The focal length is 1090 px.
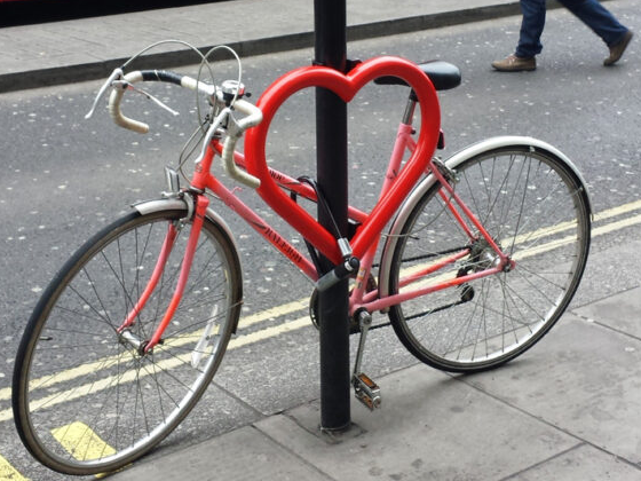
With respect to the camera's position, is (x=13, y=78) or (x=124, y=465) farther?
(x=13, y=78)

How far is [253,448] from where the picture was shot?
366cm

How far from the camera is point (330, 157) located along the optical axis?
3.47 metres

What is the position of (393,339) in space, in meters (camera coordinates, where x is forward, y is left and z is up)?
(4.65, -0.31, -0.42)

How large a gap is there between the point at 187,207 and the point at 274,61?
7.11m

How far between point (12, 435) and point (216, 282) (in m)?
0.96

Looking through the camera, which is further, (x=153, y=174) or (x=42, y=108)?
(x=42, y=108)

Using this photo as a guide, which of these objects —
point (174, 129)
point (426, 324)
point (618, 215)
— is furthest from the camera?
point (174, 129)

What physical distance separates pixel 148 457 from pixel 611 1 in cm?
1126

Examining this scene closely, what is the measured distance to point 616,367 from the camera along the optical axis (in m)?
4.23

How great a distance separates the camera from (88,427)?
390 cm

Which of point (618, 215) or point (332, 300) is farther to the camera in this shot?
point (618, 215)

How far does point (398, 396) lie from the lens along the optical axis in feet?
13.2

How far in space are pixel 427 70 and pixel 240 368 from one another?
1462mm

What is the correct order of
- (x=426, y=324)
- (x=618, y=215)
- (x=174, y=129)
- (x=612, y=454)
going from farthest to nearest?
(x=174, y=129) → (x=618, y=215) → (x=426, y=324) → (x=612, y=454)

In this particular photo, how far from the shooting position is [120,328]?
3.52 m

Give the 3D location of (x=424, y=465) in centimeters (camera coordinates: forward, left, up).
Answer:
(356, -34, -74)

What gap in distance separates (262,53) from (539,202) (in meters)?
6.37

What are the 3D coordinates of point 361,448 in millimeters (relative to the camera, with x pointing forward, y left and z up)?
(3672, -138, -704)

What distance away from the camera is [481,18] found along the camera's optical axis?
12.4 metres

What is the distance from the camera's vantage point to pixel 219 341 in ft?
12.6

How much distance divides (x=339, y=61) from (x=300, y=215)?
505 millimetres

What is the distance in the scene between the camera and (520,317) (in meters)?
4.60
